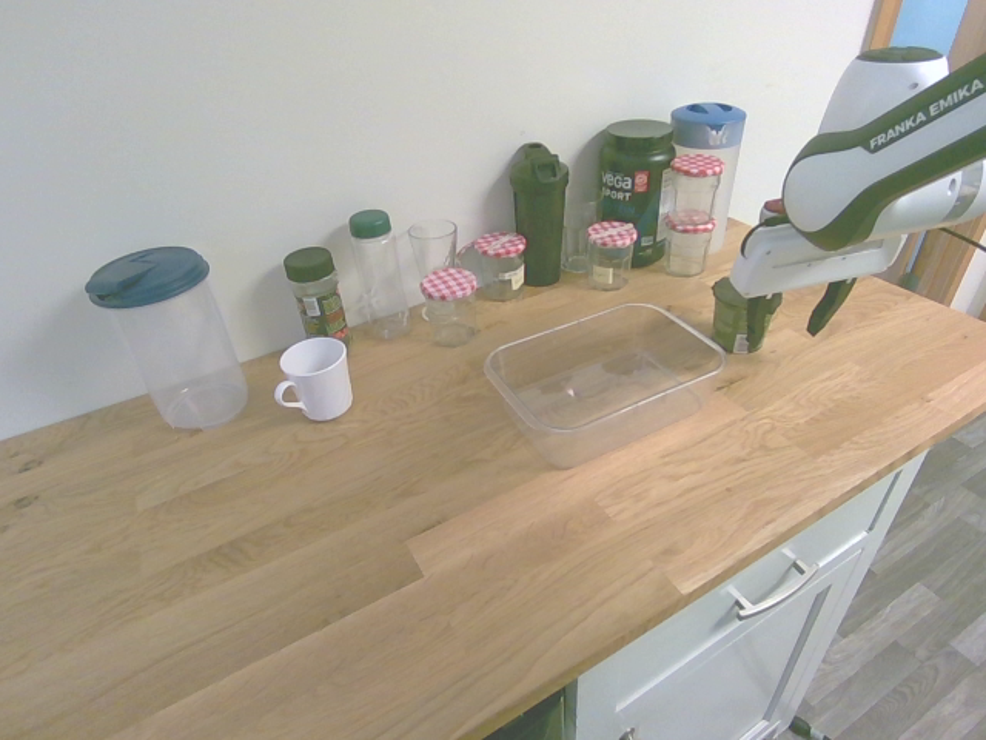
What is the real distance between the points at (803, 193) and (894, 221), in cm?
7.5
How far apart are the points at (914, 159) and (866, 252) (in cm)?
28.9
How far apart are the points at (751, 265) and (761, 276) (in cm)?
2.3
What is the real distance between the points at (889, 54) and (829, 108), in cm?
6.2
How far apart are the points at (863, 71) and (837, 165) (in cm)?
13.4
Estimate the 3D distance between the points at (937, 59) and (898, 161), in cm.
16.8
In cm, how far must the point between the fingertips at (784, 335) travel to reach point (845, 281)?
9.8
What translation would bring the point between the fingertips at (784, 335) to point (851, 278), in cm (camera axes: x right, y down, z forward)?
4.8, -6.5, -6.5
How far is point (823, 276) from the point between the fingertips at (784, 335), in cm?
10.8
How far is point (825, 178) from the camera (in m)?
0.493
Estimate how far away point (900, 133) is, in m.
0.432
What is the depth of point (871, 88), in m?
0.539
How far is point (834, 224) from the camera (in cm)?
49.9
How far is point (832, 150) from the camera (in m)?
0.487
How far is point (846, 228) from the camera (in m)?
0.496
